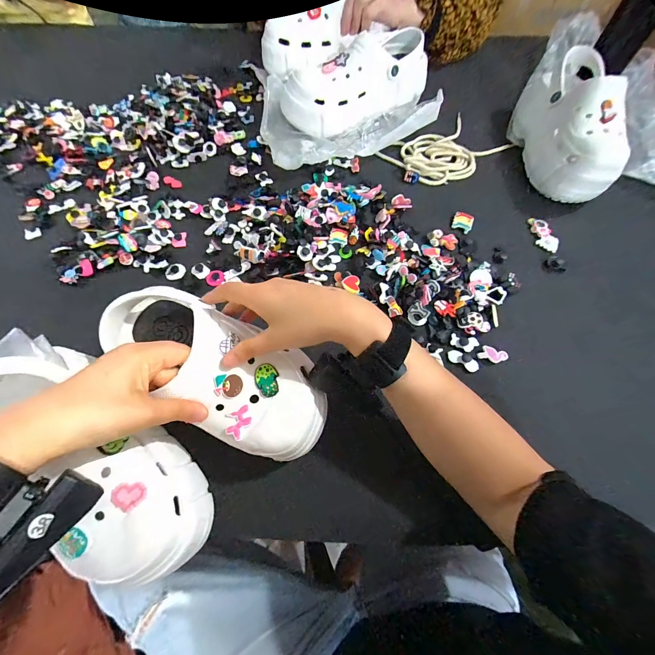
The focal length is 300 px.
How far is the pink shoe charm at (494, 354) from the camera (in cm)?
37.2
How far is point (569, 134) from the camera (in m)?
0.427
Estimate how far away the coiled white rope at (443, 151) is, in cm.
53.2
